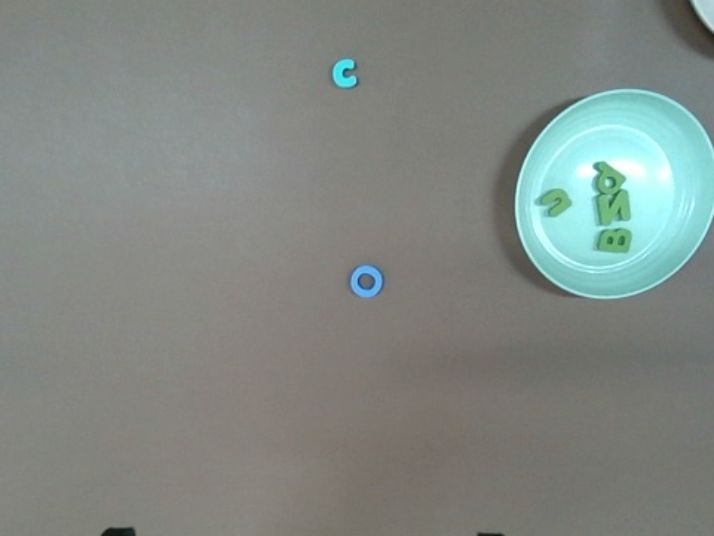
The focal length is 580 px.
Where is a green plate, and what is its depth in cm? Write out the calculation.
Position in the image: (616, 187)
Edges: (616, 91), (616, 297)
Size in the image = 297 - 91 = 206 px
Physical size ≈ 19.9 cm
Depth = focal length * physical size / size in the image = 580 * 19.9 / 206 = 56.0 cm
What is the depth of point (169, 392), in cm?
63.4
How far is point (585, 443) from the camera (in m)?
0.647
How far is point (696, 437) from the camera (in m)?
0.645
